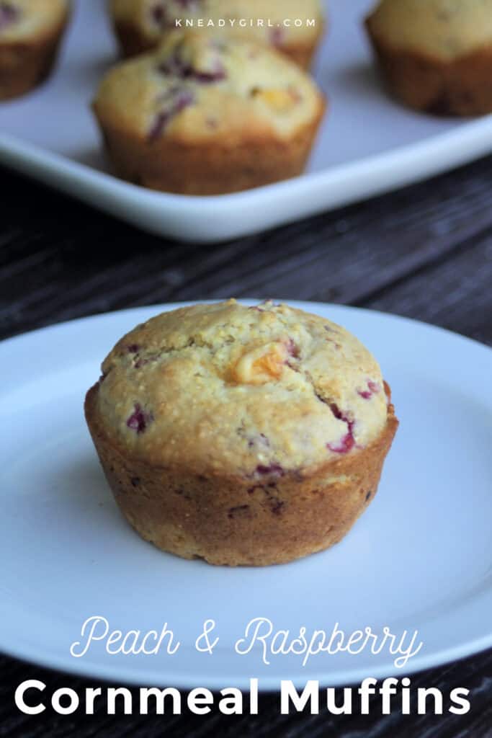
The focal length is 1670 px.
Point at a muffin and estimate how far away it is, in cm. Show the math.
Location: (242, 432)
Edge pixels: (87, 419), (390, 443)
Apparent size = √((390 − 87)² + (443 − 419)²) = 304 px
Physical size ≈ 7.1 cm
Depth = focal length × physical size ÷ apparent size = 1670 × 7.1 ÷ 304 = 39.0 cm
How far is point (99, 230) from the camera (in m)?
0.56
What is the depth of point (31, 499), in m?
0.41
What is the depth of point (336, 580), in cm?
38.4
